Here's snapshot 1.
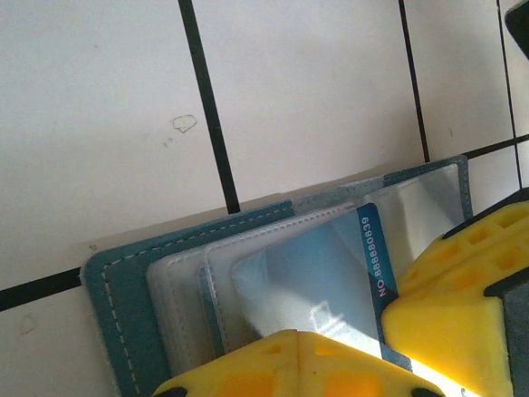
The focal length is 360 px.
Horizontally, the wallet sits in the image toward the left.
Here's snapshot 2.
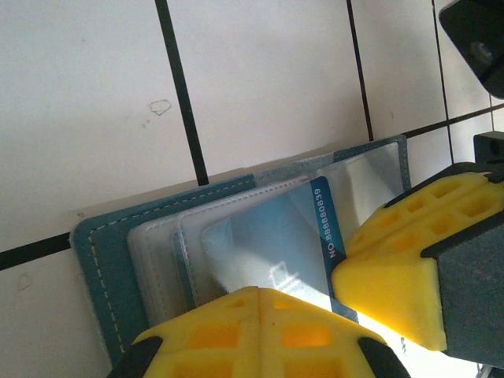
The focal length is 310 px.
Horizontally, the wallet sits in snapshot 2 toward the left.
